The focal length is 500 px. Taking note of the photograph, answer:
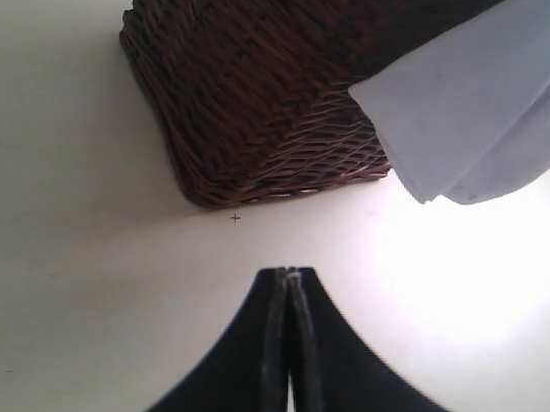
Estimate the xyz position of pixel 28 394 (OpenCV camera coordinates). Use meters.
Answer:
(-0.151, 0.115, 0.322)

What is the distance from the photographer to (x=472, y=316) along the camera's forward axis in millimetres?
551

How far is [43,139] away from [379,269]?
33.5 centimetres

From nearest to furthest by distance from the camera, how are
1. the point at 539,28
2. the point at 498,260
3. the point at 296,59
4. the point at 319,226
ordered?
the point at 539,28 < the point at 296,59 < the point at 319,226 < the point at 498,260

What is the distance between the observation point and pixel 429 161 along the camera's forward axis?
30.0cm

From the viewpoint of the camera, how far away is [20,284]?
0.350 m

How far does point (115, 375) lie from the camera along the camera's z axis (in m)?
0.350

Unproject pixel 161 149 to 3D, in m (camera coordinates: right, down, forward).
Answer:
(-0.104, -0.052, 0.461)

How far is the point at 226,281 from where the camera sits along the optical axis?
0.426 meters

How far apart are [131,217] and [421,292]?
306mm

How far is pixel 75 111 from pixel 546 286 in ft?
1.927

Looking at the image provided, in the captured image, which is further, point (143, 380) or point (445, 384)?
point (445, 384)

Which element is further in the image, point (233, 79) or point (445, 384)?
point (445, 384)

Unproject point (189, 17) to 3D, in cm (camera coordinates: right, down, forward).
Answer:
(-7.1, -15.5, 40.6)

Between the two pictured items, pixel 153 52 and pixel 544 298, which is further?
pixel 544 298

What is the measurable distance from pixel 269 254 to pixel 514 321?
1.026 feet

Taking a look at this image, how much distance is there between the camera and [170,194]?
44.2cm

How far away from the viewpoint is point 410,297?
1.708 feet

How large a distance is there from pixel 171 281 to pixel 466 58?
268mm

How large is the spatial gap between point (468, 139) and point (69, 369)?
28.8cm

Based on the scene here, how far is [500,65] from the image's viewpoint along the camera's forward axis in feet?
0.855

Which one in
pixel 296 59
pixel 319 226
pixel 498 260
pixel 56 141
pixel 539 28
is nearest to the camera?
pixel 539 28

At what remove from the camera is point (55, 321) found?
349 mm
